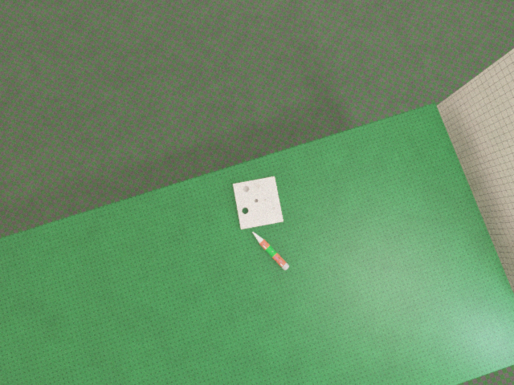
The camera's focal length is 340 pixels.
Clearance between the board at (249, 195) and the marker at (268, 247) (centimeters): 1
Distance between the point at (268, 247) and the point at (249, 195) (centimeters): 12
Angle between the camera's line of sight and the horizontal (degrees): 82
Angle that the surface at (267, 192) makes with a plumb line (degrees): 90
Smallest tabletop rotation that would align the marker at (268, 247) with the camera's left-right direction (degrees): 46
